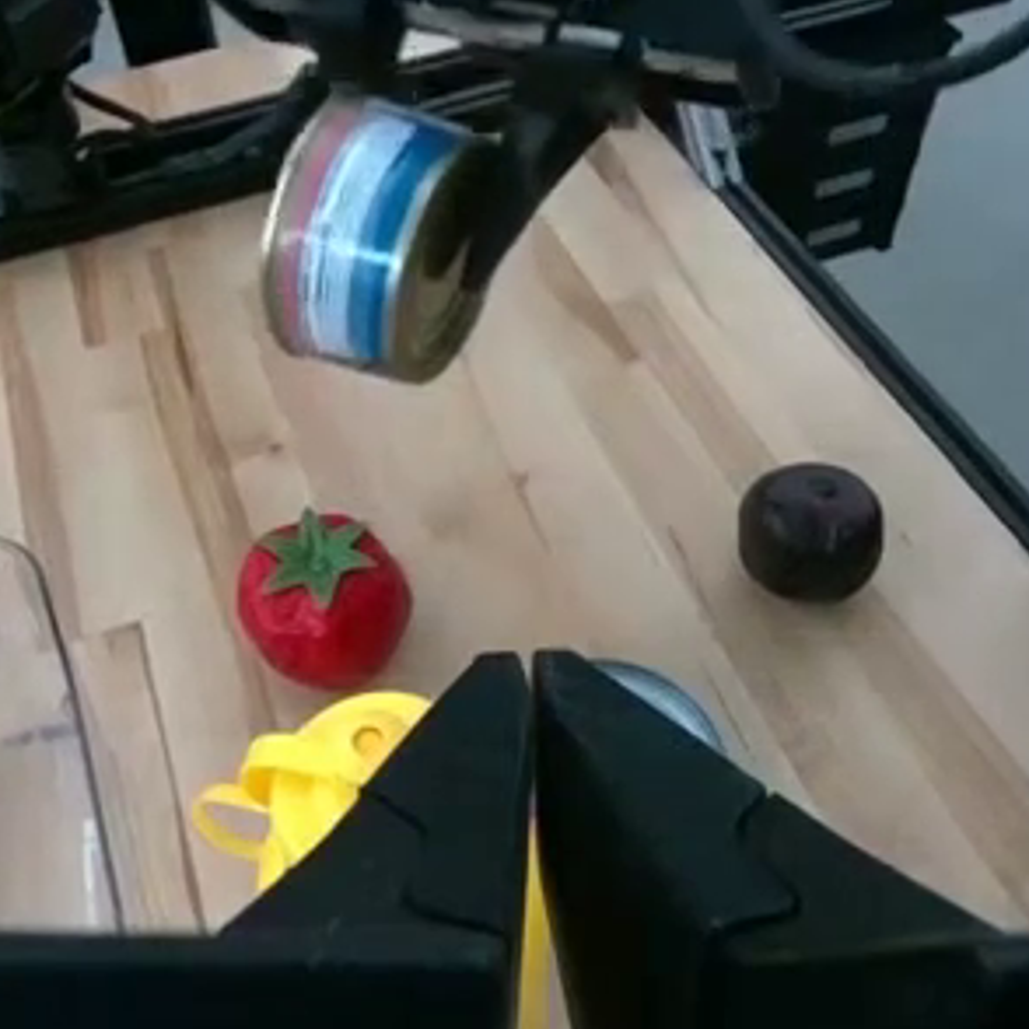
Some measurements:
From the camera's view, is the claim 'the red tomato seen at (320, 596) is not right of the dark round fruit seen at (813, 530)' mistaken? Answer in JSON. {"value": "no"}
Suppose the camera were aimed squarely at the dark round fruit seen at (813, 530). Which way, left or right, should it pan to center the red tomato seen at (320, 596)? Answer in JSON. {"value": "left"}
